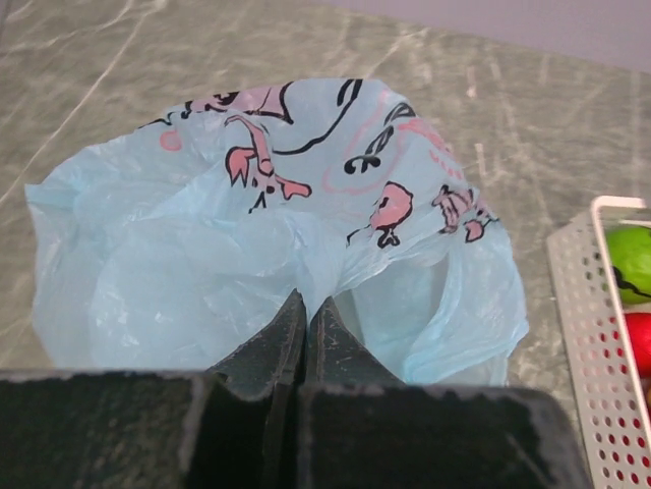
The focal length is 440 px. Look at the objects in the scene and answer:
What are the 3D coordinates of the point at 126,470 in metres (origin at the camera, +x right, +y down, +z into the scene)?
(-0.014, 0.015, 0.030)

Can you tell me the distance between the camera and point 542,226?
0.495 meters

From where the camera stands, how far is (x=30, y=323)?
1.142 ft

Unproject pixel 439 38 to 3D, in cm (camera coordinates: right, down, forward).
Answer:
(14.4, -26.0, 55.0)

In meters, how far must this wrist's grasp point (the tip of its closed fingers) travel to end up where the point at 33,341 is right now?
0.304

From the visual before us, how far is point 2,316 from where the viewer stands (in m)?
0.346

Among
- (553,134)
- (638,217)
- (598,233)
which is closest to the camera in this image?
(598,233)

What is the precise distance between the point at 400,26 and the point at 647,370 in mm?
463

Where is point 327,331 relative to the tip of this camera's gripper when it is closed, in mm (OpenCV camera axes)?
(4, 2, -46)

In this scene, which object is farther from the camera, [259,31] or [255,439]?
[259,31]

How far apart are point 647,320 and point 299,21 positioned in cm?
48.3

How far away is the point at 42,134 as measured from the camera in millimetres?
397

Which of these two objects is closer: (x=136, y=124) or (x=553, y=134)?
(x=136, y=124)

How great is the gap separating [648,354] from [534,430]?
0.481 metres

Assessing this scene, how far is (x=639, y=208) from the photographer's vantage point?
42.7 centimetres

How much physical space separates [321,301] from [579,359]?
0.399 metres

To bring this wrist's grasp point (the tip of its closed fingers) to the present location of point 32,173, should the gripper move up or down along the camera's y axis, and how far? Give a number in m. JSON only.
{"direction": "up", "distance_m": 0.080}

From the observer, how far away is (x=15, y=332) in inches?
13.54

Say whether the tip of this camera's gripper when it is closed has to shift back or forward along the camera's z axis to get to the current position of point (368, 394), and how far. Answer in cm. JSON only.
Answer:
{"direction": "back", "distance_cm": 11.6}

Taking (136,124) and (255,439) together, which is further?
(136,124)

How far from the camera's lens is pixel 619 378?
0.379 meters

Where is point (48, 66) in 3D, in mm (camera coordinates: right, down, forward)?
(-264, -169, 419)

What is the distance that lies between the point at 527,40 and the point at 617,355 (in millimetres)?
415

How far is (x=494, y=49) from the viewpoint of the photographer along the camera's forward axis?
1.858ft

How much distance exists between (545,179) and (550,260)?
0.341 ft

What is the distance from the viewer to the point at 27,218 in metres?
0.373

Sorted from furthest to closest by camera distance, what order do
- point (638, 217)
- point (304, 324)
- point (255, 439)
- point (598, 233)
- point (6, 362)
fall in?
point (638, 217), point (598, 233), point (6, 362), point (304, 324), point (255, 439)
